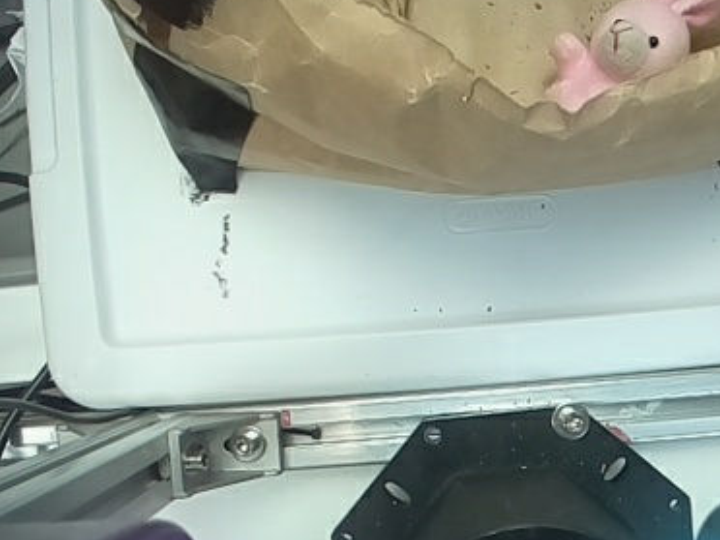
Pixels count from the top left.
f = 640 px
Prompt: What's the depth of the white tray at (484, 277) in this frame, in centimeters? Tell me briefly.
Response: The estimated depth of the white tray at (484, 277) from the camera is 27.1 cm.

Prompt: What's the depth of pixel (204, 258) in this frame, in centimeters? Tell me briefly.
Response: The estimated depth of pixel (204, 258) from the camera is 29.0 cm.

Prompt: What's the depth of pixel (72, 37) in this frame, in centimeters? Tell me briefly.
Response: The estimated depth of pixel (72, 37) from the camera is 31.1 cm.

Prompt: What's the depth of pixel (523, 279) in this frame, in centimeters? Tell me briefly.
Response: The estimated depth of pixel (523, 279) from the camera is 26.8 cm.

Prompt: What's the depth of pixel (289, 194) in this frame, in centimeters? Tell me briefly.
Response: The estimated depth of pixel (289, 194) from the camera is 29.0 cm.

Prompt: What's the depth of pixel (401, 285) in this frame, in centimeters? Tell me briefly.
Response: The estimated depth of pixel (401, 285) from the camera is 27.6 cm.

